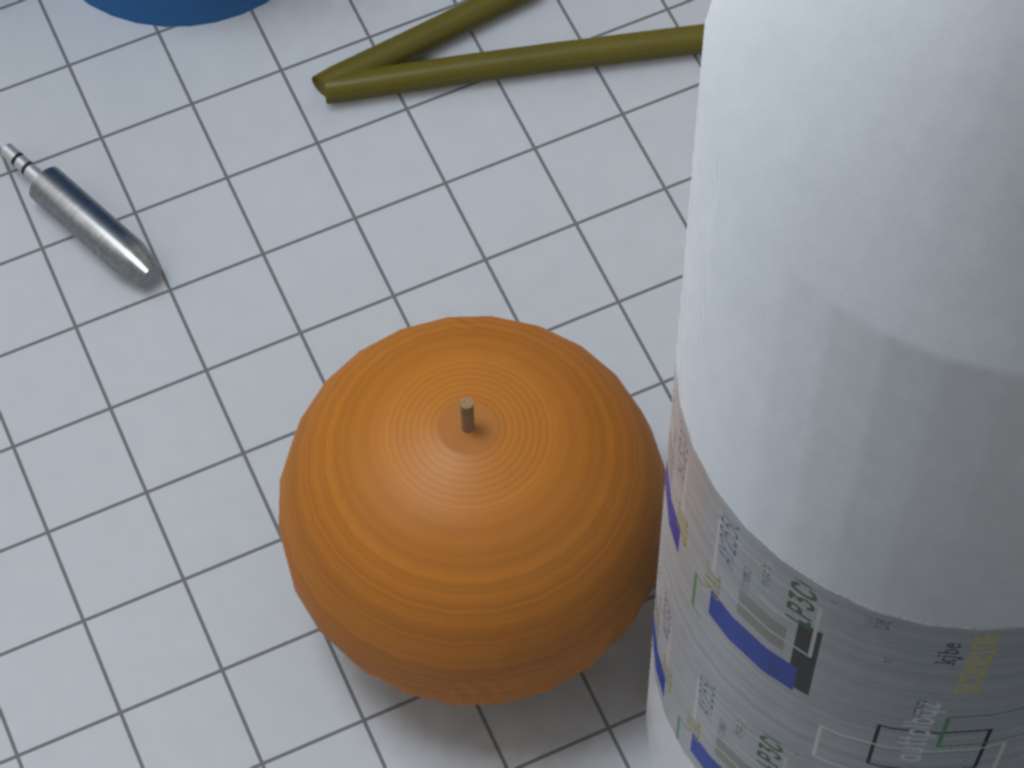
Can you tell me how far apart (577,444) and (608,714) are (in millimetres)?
74

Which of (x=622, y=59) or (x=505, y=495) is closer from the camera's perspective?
(x=505, y=495)

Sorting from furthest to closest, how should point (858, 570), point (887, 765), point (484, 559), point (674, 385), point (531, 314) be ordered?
point (531, 314) → point (484, 559) → point (887, 765) → point (674, 385) → point (858, 570)

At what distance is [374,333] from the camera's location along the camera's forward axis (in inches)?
22.76

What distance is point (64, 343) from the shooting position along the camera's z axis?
0.58m

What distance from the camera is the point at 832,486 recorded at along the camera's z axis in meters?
0.35

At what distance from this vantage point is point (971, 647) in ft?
1.25

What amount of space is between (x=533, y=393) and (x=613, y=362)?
85 mm

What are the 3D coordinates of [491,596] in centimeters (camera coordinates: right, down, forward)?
(-0.4, 4.0, 48.2)

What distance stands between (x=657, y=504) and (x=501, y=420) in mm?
38

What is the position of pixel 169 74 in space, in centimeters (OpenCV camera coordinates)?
(-8.2, -7.4, 61.2)

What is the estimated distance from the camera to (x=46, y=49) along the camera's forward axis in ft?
2.02

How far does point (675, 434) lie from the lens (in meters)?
0.41

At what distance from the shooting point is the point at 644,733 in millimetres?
532

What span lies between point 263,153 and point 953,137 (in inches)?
12.86

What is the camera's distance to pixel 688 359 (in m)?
0.38

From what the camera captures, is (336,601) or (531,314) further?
(531,314)
